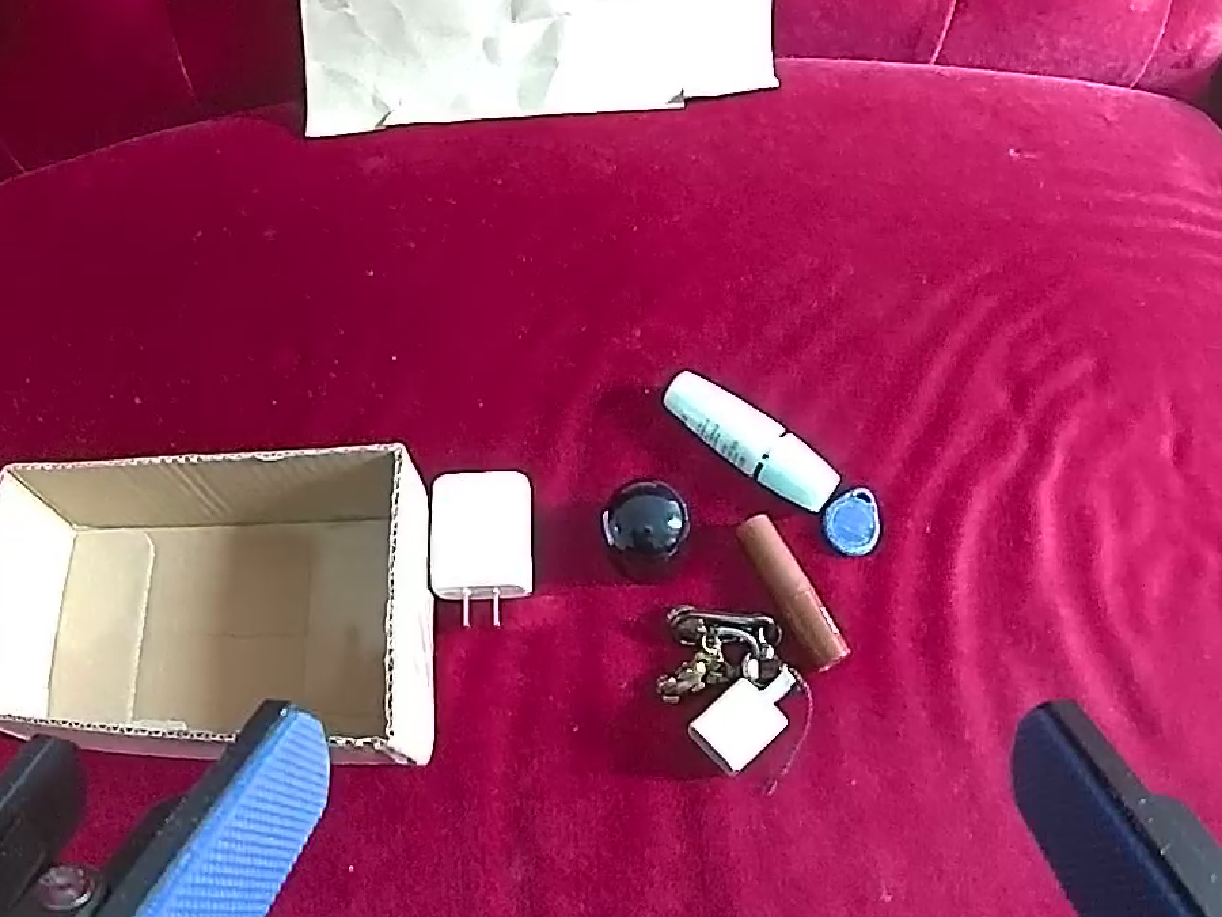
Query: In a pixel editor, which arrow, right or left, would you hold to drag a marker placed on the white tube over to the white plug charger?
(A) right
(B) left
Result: B
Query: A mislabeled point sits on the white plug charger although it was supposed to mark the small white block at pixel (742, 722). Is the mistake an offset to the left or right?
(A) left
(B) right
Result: A
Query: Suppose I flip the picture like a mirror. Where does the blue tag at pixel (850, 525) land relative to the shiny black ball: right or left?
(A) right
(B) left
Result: B
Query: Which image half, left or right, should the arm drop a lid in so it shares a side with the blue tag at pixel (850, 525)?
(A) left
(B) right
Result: B
